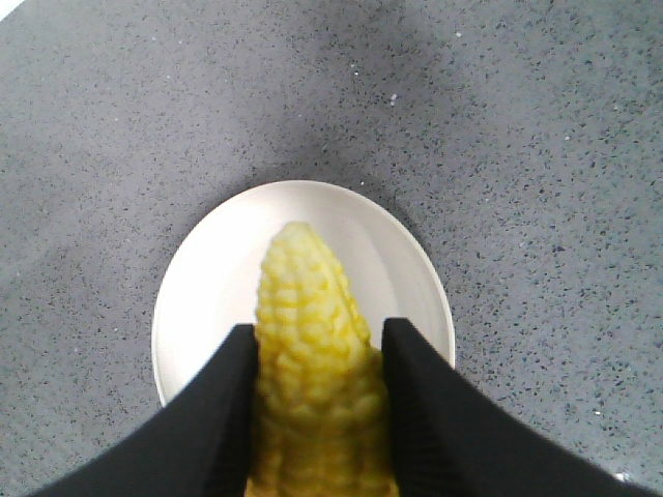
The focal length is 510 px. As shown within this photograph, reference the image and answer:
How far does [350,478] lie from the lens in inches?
3.09

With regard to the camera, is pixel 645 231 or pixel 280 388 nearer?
pixel 280 388

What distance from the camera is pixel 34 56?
1.476 feet

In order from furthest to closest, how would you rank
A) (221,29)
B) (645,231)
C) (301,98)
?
(221,29) > (301,98) > (645,231)

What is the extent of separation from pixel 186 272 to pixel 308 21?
0.195m

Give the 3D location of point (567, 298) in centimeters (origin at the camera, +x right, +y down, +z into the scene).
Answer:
(13.7, 4.1, 28.6)

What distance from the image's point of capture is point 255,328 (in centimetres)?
10.8

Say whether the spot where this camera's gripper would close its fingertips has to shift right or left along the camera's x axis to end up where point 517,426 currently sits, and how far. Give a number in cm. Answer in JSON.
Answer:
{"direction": "right", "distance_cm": 2.8}

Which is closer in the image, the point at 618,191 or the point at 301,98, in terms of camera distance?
the point at 618,191

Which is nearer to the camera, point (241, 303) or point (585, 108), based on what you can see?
point (585, 108)

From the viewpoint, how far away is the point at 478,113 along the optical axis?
314 mm

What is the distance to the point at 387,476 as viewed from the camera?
0.099m

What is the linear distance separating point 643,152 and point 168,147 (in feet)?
1.023

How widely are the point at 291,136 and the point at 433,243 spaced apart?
12.3 cm

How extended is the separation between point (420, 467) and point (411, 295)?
24.2 centimetres

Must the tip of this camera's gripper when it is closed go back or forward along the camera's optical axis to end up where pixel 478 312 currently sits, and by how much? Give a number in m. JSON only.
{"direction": "forward", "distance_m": 0.181}

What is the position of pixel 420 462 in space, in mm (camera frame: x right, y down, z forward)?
(13, 30, 65)

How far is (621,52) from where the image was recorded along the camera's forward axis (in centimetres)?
29.1

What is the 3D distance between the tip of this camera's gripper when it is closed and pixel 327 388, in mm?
28

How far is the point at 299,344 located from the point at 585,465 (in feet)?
0.168

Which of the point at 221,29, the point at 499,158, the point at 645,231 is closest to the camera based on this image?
the point at 645,231

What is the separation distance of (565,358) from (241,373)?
0.247 m

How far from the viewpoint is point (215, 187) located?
372 mm

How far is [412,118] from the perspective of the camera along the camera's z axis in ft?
1.075

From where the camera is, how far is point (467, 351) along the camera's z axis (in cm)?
30.1

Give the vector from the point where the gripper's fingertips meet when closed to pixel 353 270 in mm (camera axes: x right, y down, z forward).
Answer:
(21, -1, 201)

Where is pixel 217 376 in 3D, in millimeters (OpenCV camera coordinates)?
(-18, 26, 89)
